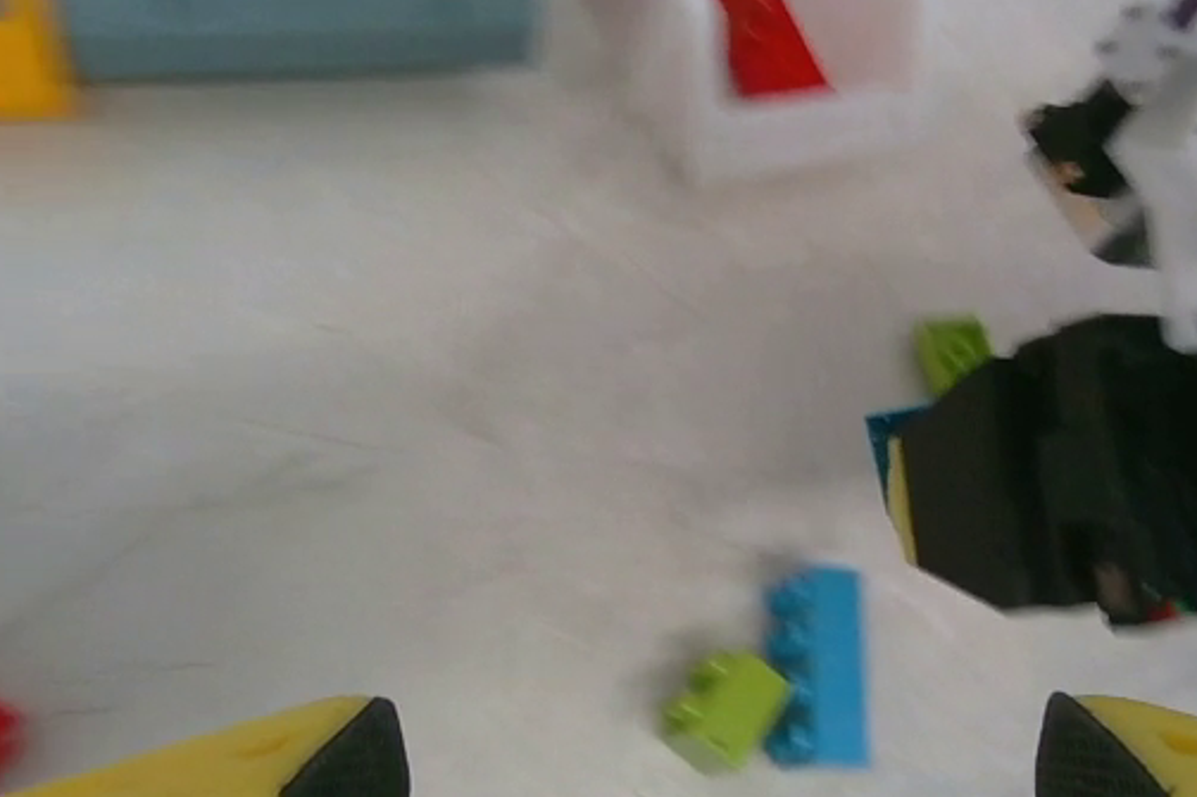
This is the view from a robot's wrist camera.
Prompt: Measured side to side, is the lime brick seen at (729, 707) larger than 70 millimeters? Return JSON.
Response: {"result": false}

Prompt: How far are the lime brick seen at (729, 707) and the loose blue brick seen at (822, 662) from each other (millimetres)? Return JSON.
Response: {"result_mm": 35}

